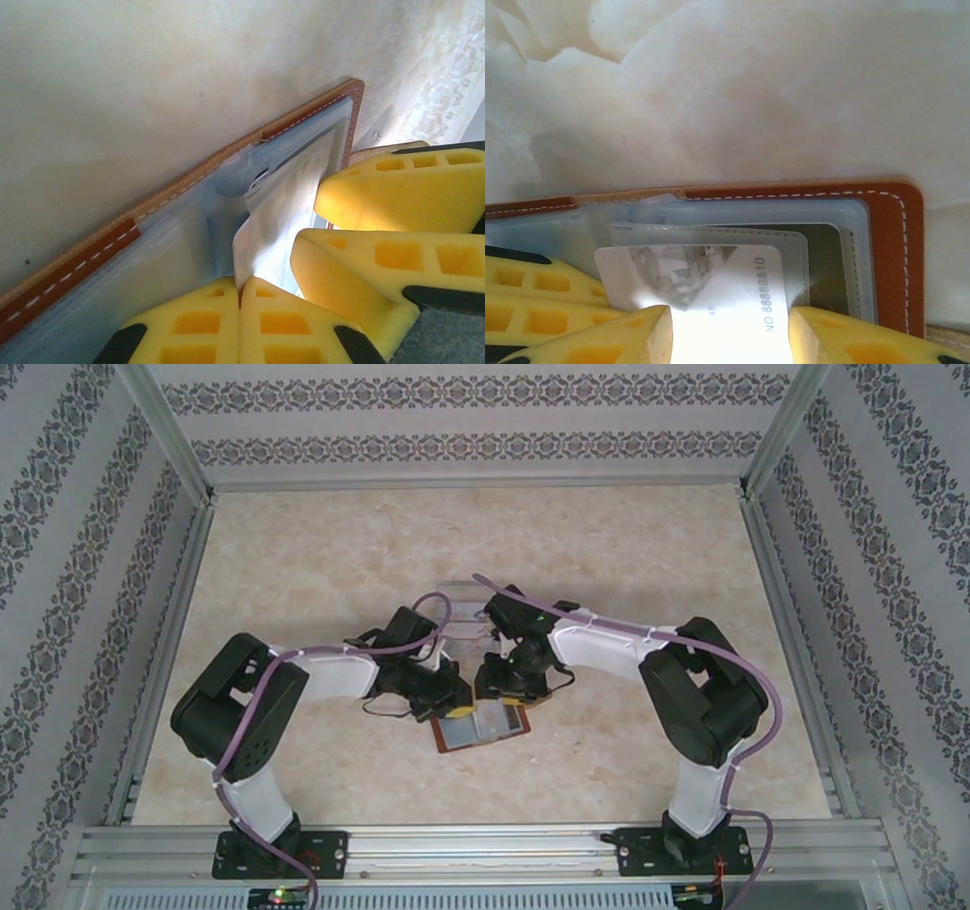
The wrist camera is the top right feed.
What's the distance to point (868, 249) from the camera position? Roughly 8 cm from the viewpoint.
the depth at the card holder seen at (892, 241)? About 8 cm.
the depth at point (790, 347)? It's roughly 9 cm from the lens.
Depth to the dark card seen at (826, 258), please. It's 8 cm away.
